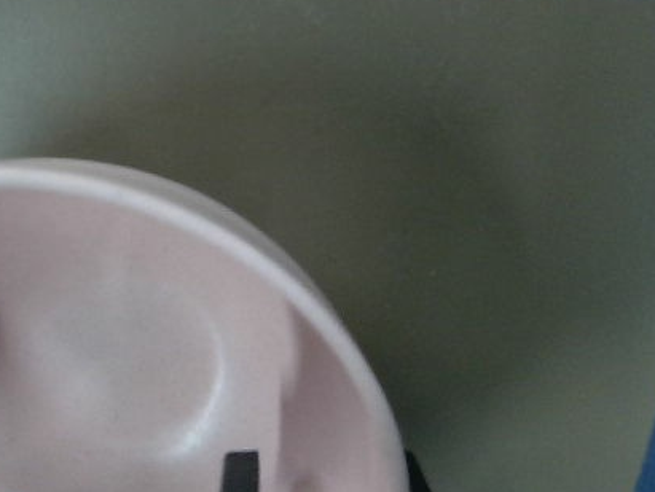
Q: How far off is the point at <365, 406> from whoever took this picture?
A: 13.0 centimeters
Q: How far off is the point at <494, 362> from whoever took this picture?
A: 17.3 centimeters
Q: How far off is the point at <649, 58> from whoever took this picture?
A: 15.0 centimeters
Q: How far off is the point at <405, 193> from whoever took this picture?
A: 15.7 centimeters
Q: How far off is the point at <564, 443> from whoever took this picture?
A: 18.2 centimeters
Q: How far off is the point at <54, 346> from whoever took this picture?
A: 15.6 centimeters
